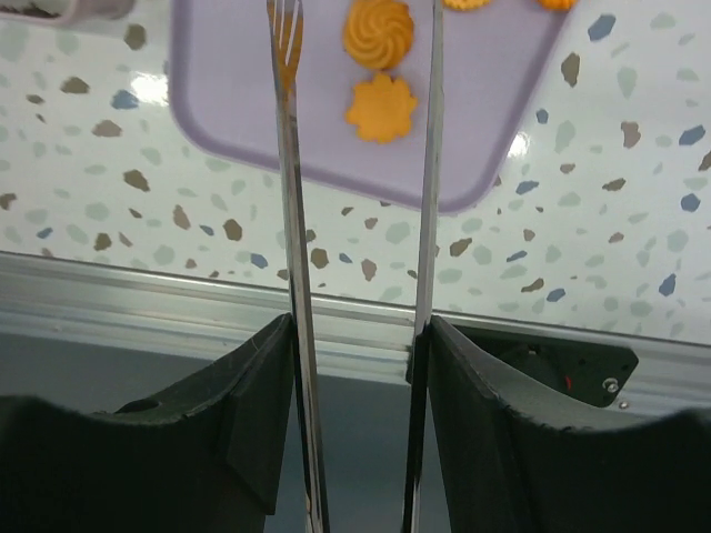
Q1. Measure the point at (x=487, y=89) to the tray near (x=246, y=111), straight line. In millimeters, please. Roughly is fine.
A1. 157

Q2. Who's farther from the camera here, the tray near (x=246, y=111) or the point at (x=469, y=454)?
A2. tray near (x=246, y=111)

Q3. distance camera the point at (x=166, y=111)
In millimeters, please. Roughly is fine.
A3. 295

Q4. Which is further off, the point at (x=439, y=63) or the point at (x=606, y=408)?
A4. point at (x=606, y=408)

